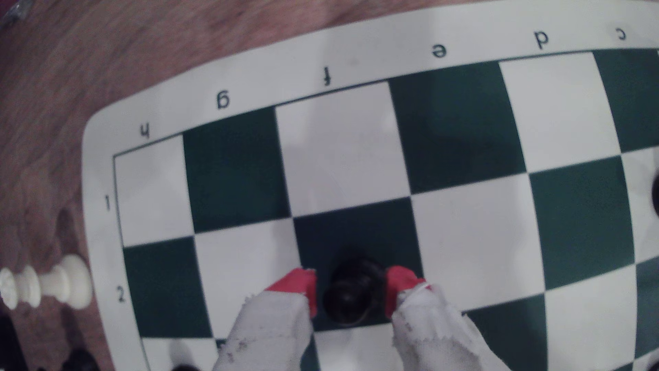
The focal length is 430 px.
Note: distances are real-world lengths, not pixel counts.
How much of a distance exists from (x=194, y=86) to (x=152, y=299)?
81mm

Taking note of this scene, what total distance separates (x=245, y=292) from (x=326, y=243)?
1.29 inches

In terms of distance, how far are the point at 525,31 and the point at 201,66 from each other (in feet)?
0.38

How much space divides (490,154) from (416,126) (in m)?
0.02

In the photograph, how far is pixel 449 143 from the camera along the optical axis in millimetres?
123

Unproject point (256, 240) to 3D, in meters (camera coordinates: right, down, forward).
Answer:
(-0.029, 0.015, 0.133)

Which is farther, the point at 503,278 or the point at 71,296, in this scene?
the point at 71,296

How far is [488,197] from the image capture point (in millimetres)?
120

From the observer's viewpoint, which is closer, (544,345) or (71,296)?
(544,345)

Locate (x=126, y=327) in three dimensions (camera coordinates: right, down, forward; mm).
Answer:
(-90, 55, 143)

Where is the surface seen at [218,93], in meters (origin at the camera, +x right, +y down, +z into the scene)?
(-0.045, -0.035, 0.139)

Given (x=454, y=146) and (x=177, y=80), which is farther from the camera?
(x=177, y=80)

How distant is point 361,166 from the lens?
0.421 ft

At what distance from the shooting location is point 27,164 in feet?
0.54

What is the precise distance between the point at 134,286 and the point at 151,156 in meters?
0.05

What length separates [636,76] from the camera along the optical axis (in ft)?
0.36

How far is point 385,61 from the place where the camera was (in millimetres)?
128

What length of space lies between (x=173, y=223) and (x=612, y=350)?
0.16m

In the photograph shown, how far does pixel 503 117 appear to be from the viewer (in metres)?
0.12

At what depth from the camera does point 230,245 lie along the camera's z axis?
0.14 metres

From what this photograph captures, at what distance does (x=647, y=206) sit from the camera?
108mm
